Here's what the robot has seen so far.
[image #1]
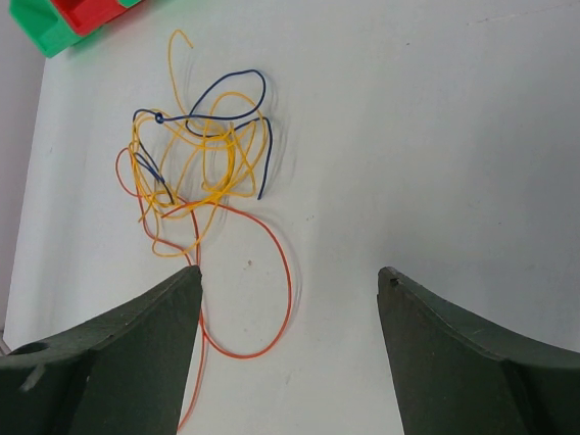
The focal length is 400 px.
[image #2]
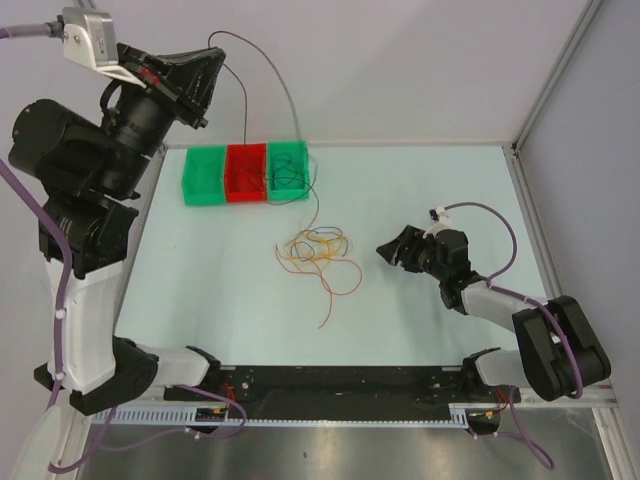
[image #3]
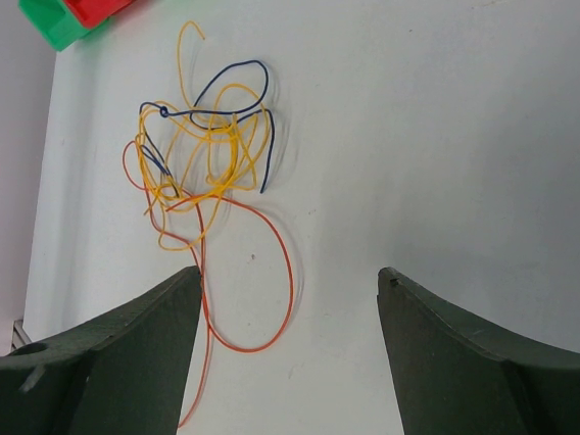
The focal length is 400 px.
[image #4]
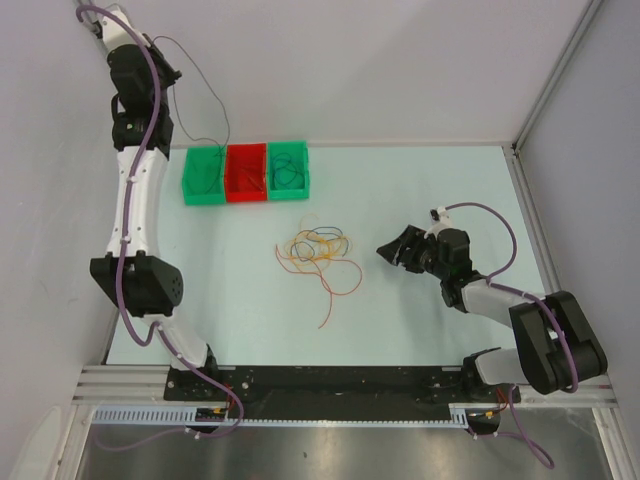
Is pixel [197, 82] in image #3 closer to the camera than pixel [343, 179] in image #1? no
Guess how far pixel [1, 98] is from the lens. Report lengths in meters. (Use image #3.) 0.659 metres
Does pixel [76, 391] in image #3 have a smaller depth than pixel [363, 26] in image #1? yes
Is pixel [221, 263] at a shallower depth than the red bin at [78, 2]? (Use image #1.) yes
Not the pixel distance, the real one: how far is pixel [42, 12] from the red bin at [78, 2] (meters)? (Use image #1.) 0.128 metres
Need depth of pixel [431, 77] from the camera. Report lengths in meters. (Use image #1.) 0.205 metres
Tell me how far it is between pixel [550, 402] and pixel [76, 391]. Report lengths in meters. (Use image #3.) 0.070 metres
